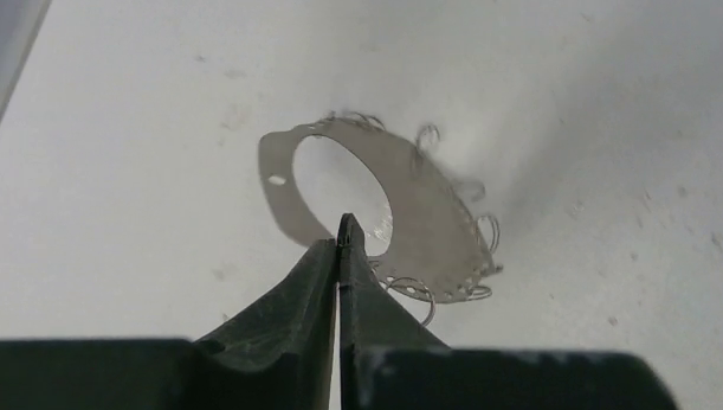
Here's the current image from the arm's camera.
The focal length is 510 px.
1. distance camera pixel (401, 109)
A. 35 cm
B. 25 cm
A
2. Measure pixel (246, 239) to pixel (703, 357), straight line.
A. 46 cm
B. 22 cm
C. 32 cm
C
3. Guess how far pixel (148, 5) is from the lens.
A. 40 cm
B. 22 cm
A
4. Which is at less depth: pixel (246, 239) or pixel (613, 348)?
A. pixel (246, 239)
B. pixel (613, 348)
B
